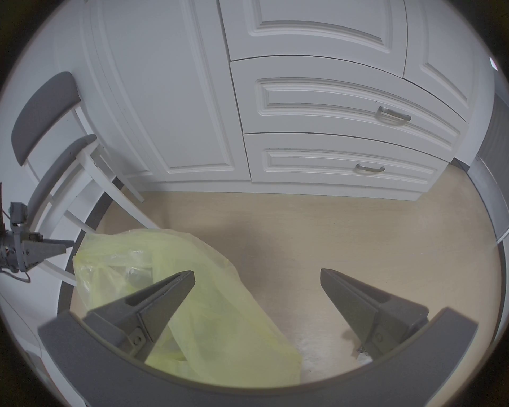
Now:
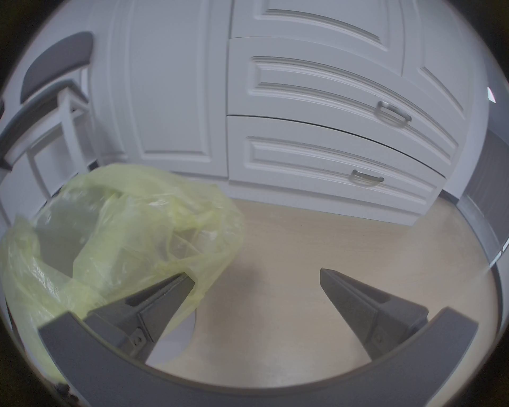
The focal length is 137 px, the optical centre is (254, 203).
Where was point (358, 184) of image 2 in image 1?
[362, 174]
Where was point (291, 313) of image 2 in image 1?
[311, 280]
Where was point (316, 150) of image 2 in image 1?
[324, 153]
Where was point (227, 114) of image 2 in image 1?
[243, 132]
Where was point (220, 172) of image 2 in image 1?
[243, 177]
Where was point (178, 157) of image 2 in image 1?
[204, 169]
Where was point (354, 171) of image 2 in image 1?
[357, 165]
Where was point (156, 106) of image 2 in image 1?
[172, 131]
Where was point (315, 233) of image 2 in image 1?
[327, 217]
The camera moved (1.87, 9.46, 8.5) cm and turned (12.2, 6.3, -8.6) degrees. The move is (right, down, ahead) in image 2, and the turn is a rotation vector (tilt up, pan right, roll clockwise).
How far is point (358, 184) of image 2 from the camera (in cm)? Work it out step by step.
In image 1: (362, 174)
Lens distortion: too large to triangulate
Depth by eye ≈ 33.5 cm
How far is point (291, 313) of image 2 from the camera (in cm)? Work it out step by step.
In image 1: (311, 280)
Lens distortion: too large to triangulate
Depth by eye ≈ 21.6 cm
